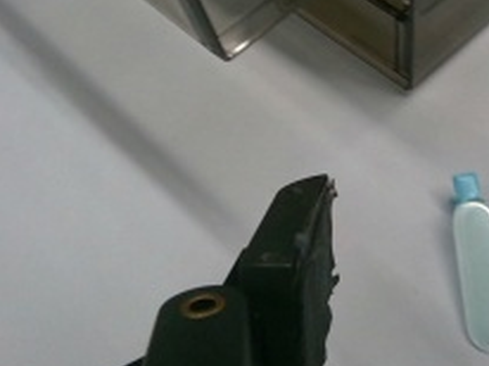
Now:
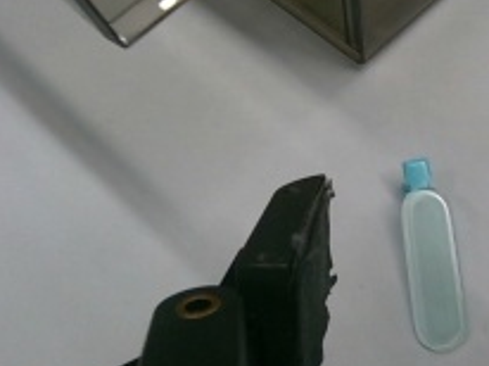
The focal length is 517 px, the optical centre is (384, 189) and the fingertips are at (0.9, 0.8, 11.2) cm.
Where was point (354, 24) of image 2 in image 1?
[405, 53]
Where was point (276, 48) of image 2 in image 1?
[329, 76]
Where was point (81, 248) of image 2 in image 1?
[149, 255]
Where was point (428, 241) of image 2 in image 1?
[478, 249]
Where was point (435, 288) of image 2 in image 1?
[486, 293]
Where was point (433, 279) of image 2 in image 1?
[483, 284]
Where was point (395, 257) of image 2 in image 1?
[446, 264]
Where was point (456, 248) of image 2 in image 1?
out of view
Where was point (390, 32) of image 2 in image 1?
[435, 61]
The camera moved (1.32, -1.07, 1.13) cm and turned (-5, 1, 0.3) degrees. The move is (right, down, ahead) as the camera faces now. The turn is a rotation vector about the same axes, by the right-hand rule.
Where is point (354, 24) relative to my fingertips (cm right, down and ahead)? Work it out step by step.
In image 1: (405, 53)
Lens distortion: small
With the camera's turn undone = (405, 53) rotated by (5, -1, -0.3) degrees = (396, 4)
Parallax in x = 396 - 354 = 42 px
Pixels from centre = 396 - 384 = 12 px
Depth = (focal length · move right - pixels from centre · move ahead) / parallax = (517 · 1.32 - 12 · 1.13) / 42 = (682.44 - 13.56) / 42 = 668.88 / 42 = 15.9 cm
Right of the camera = (x - centre x) · depth / focal length = (354 - 384) · 15.9 / 517 = -0.9 cm
Down from the camera = (y - centre y) · depth / focal length = (24 - 189) · 15.9 / 517 = -5.1 cm
From the fingertips = (right, down, depth) - fingertips = (-0.9, -5.1, 15.9) - (0.9, 0.8, 11.2) = (-1.8, -5.9, 4.7) cm
Would closing now pinch that exact spot? no
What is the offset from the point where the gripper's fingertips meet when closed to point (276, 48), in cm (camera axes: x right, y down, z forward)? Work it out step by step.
In image 1: (329, 76)
Lens distortion: small
With the camera's turn undone = (329, 76) rotated by (5, -1, -0.3) degrees = (318, 28)
Parallax in x = 318 - 276 = 42 px
Pixels from centre = 318 - 384 = -66 px
Depth = (focal length · move right - pixels from centre · move ahead) / parallax = (517 · 1.32 - (-66) · 1.13) / 42 = (682.44 - (-74.58)) / 42 = 757.02 / 42 = 18.0 cm
Right of the camera = (x - centre x) · depth / focal length = (276 - 384) · 18.0 / 517 = -3.8 cm
Down from the camera = (y - centre y) · depth / focal length = (48 - 189) · 18.0 / 517 = -4.9 cm
From the fingertips = (right, down, depth) - fingertips = (-3.8, -4.9, 18.0) - (0.9, 0.8, 11.2) = (-4.7, -5.7, 6.8) cm
Would closing now pinch that exact spot? no
